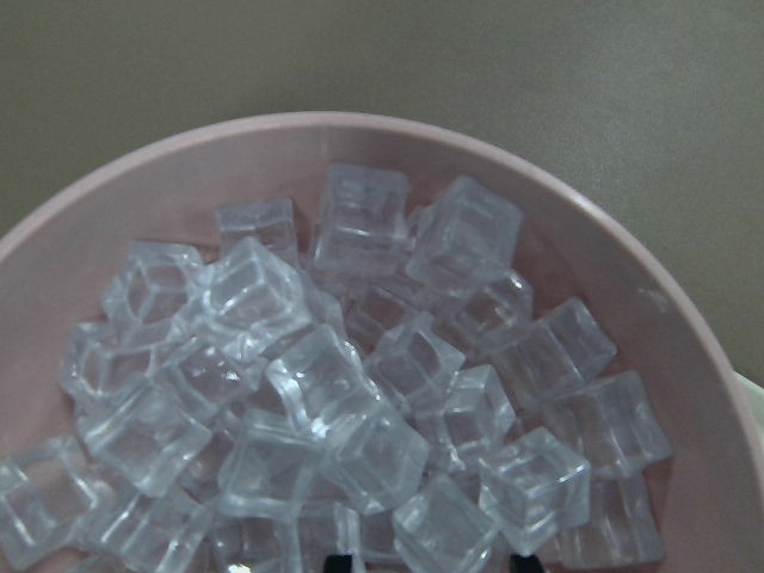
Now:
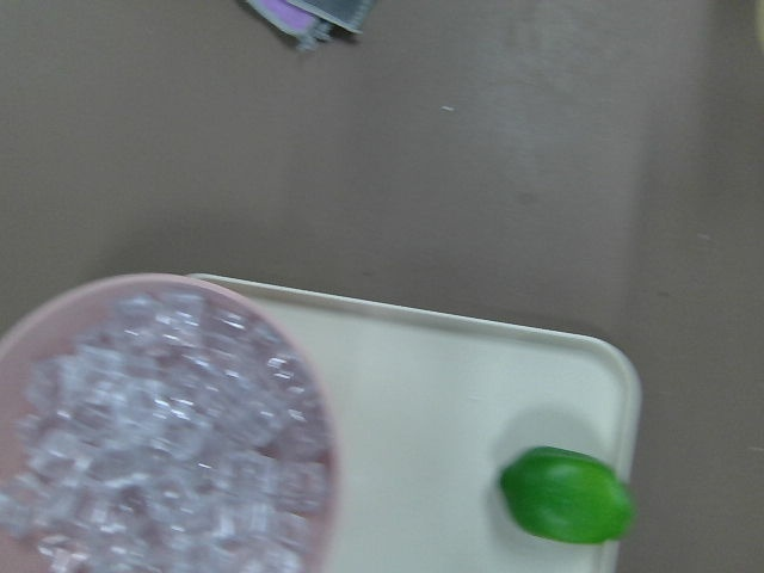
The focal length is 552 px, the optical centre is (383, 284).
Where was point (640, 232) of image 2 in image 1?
out of view
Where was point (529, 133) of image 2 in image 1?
out of view
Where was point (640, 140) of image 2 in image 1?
out of view
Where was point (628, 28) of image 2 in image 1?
out of view
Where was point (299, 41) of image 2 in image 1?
out of view
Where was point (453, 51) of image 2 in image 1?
out of view
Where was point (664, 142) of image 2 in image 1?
out of view
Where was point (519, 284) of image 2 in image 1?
out of view
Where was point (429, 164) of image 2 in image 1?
out of view
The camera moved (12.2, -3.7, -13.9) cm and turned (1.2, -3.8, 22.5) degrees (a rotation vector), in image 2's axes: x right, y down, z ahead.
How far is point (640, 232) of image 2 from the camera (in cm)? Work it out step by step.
Match in image 1: out of view, so can't triangulate
Estimated depth: about 34.9 cm
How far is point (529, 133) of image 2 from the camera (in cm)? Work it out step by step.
Match in image 1: out of view, so can't triangulate
Estimated depth: about 36.3 cm
